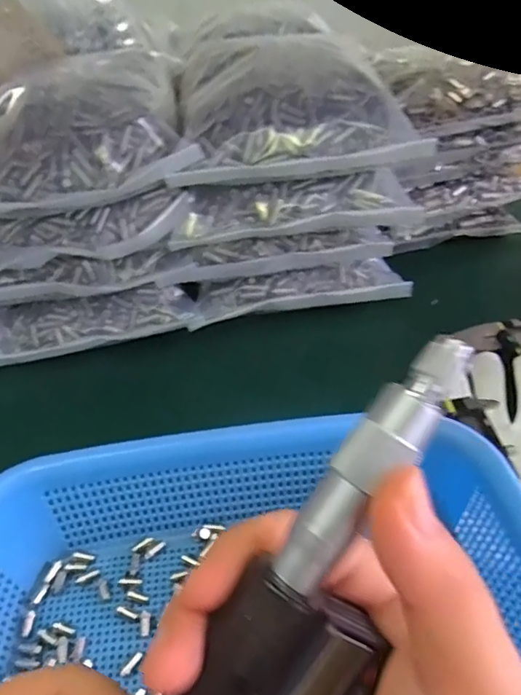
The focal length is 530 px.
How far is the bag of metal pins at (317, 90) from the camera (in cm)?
41.6
